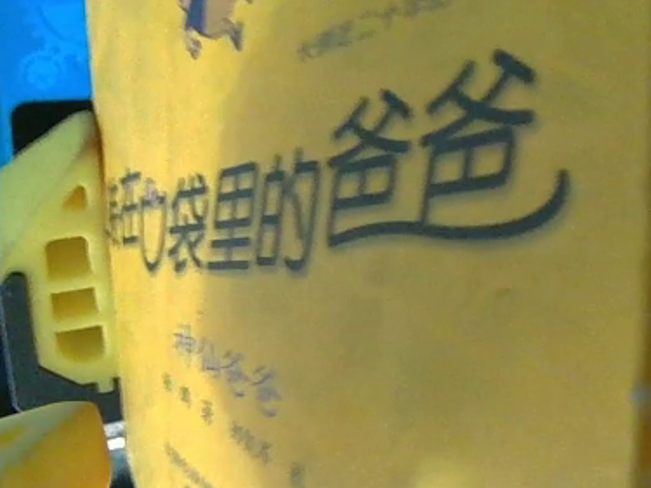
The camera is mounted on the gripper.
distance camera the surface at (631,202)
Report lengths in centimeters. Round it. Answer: 6
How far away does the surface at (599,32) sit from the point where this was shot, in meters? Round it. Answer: 0.06
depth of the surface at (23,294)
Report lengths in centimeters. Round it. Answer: 16
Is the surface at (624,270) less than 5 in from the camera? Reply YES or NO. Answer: YES.
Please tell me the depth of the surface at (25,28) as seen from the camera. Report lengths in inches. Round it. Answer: 31
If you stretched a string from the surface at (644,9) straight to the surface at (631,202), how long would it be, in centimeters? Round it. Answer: 2
